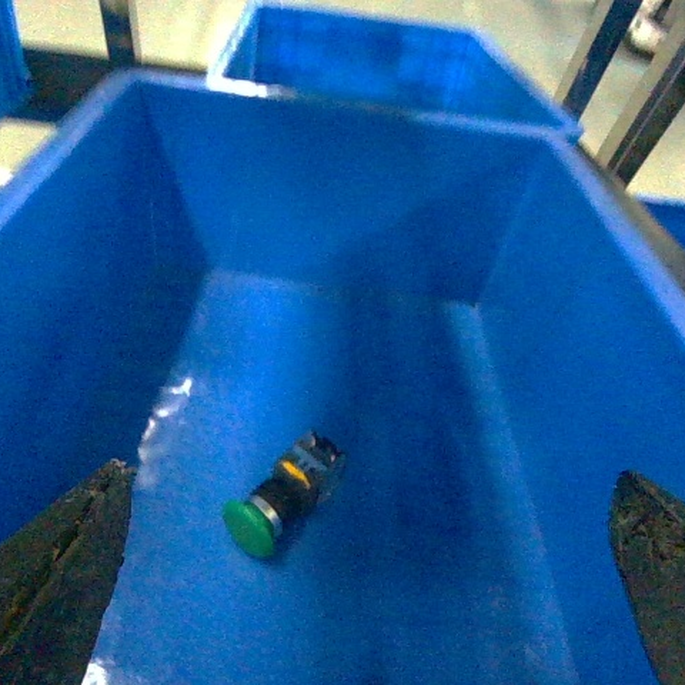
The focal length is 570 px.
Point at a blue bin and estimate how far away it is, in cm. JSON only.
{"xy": [224, 274], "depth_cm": 51.0}
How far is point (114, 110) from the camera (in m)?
0.41
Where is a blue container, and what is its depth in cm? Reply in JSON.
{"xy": [320, 53], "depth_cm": 93.0}
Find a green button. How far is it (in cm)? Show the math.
Position in the image: (250, 527)
Endpoints: (225, 504), (273, 552)
Apparent span = √((273 − 225)² + (552 − 504)²) = 68 px
Real span ≈ 3.8 cm
Depth = focal length × real span / apparent span = 570 × 3.8 / 68 = 31.9 cm
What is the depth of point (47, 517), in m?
0.08
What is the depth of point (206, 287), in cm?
50.0
